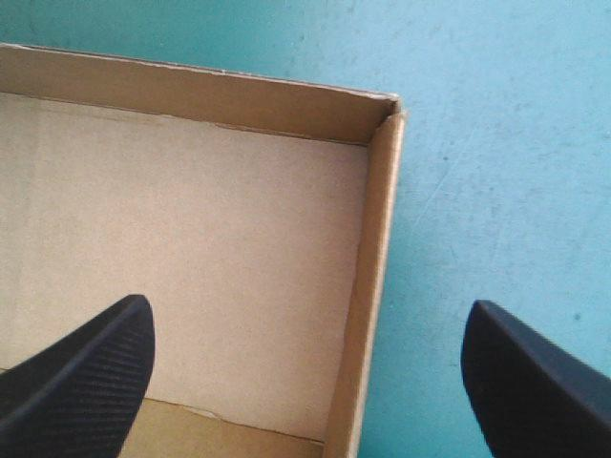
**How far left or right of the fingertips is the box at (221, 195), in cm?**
left by 5.2 cm

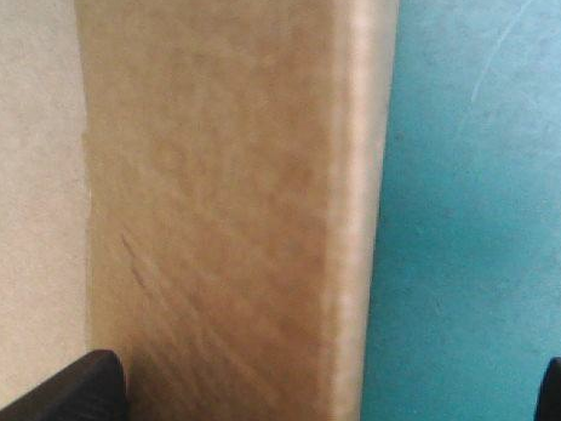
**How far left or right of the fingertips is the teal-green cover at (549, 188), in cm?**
right by 5.8 cm

